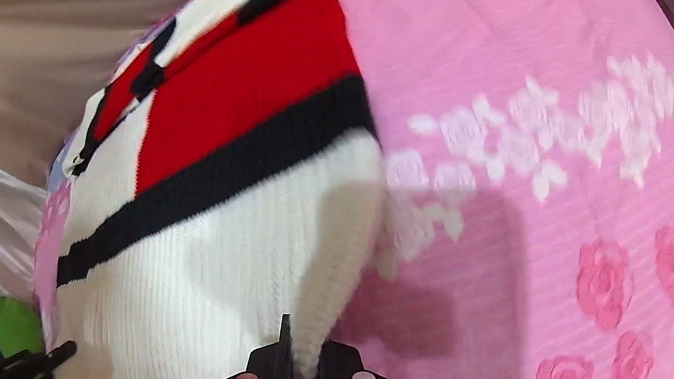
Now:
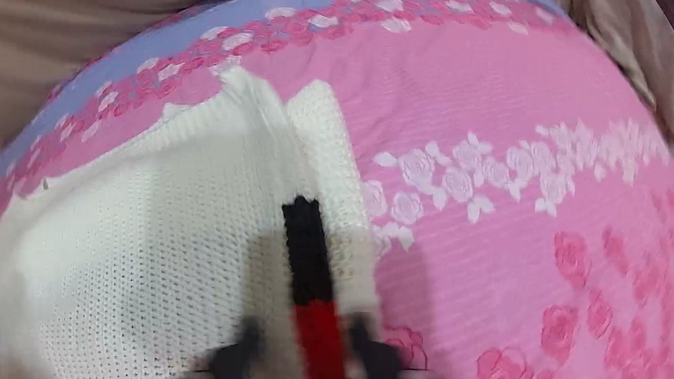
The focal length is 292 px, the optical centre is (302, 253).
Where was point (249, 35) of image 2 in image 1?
out of view
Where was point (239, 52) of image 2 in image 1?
out of view
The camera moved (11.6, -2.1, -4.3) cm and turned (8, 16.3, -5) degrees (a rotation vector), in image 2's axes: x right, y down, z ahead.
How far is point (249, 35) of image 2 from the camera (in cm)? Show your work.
Same point in image 1: out of view, so can't triangulate
Estimated depth ≈ 25.8 cm
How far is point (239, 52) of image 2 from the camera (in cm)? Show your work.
Same point in image 1: out of view, so can't triangulate
Estimated depth ≈ 24.7 cm
